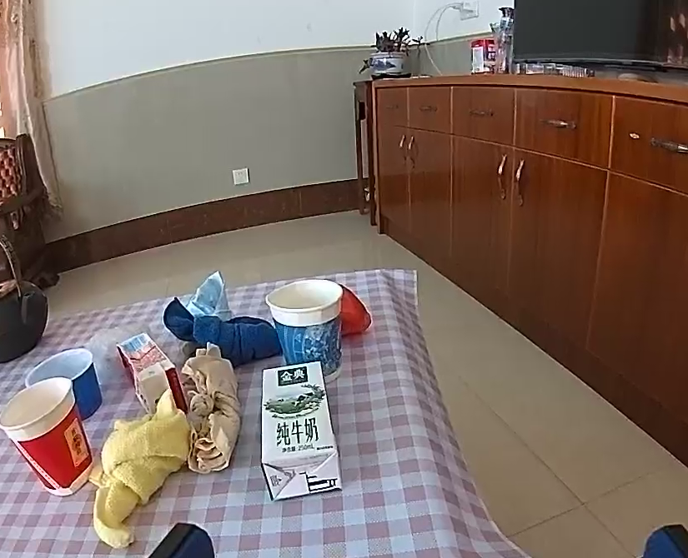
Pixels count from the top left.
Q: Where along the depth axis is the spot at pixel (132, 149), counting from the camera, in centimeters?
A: Around 262.4 centimeters.
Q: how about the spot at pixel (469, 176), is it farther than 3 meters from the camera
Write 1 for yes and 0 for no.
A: 0
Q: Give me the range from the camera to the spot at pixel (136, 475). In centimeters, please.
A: Depth: 34.6 centimeters.
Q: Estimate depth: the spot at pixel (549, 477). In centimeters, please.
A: It's 90.7 centimeters away.
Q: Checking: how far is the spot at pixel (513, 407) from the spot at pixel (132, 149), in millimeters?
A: Estimated: 2410 millimeters.
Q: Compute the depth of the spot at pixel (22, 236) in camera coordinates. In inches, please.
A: Roughly 86.5 inches.
